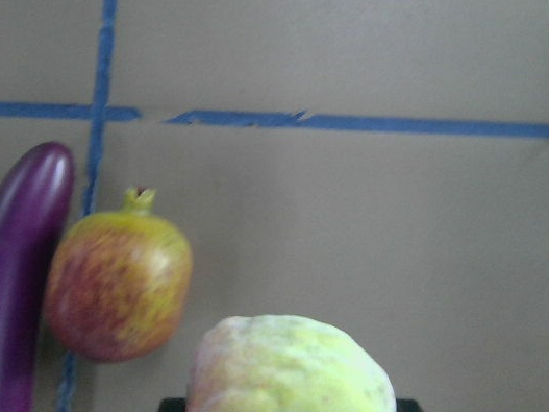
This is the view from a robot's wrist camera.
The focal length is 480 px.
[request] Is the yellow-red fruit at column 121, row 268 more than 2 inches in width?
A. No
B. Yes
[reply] B
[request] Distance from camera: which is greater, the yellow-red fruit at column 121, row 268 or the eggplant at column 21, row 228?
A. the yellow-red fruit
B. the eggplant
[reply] B
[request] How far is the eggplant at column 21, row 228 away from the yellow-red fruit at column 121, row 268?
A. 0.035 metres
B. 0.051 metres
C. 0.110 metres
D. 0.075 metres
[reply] D
